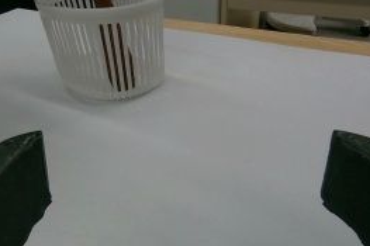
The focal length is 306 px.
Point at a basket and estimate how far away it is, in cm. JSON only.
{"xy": [107, 54], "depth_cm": 28.3}
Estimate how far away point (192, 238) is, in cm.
18.7
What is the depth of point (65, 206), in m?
0.215
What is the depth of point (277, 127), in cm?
26.7
